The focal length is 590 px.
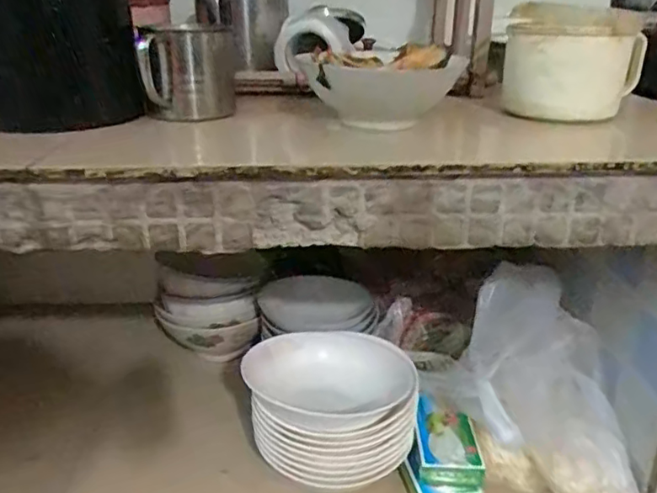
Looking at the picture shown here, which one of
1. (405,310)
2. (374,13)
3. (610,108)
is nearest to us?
(610,108)

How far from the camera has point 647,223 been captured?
465 mm

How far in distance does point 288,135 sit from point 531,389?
0.381 metres

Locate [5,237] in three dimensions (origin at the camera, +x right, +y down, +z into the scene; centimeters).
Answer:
(-23.7, -0.7, 42.9)

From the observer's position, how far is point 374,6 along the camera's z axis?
1026 mm

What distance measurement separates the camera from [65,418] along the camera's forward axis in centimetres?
73.8

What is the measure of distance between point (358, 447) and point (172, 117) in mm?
372

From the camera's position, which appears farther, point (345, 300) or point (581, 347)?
point (345, 300)

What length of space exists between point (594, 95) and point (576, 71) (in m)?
0.035

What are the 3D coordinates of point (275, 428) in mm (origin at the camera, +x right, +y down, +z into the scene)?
(-53, 180, 580)

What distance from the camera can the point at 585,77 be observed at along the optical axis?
20.78 inches

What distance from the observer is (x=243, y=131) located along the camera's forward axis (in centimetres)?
61.1

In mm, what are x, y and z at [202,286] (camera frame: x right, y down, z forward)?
(-164, 52, 760)

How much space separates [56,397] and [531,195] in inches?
25.28

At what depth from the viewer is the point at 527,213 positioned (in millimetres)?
457

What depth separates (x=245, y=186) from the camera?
16.82 inches

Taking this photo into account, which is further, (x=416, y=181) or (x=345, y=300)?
(x=345, y=300)

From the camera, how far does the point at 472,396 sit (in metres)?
0.651

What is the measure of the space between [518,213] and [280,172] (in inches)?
7.35

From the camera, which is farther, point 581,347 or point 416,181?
point 581,347

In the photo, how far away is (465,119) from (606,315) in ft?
0.967

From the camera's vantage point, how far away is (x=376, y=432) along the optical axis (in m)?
0.579

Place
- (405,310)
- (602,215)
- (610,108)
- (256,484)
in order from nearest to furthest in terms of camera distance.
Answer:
1. (602,215)
2. (610,108)
3. (256,484)
4. (405,310)
